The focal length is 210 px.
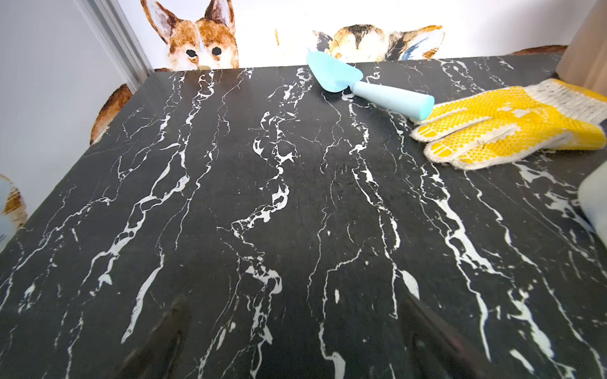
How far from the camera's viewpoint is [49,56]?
27.3cm

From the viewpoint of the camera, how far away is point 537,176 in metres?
0.203

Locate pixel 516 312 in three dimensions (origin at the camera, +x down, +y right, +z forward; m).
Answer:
(0.078, 0.145, 0.140)

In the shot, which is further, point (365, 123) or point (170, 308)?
point (365, 123)

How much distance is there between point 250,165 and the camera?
23.1cm

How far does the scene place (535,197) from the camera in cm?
18.9

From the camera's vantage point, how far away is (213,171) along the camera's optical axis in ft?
0.749

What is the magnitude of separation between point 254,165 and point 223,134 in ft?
0.228

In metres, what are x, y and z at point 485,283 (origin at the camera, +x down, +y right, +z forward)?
(0.066, 0.135, 0.150)

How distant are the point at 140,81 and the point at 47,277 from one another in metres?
0.341

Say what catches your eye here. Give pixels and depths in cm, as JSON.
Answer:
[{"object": "yellow glove", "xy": [505, 128], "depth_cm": 21.5}, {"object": "light-blue trowel", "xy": [361, 85], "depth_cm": 28.5}]

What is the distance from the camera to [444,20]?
0.341 metres

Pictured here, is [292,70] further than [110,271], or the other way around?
[292,70]

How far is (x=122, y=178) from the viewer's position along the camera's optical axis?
9.02 inches

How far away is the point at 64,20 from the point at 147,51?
0.102m

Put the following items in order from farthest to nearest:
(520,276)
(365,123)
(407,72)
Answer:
1. (407,72)
2. (365,123)
3. (520,276)

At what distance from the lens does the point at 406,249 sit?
0.551ft

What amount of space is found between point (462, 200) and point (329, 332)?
160 millimetres
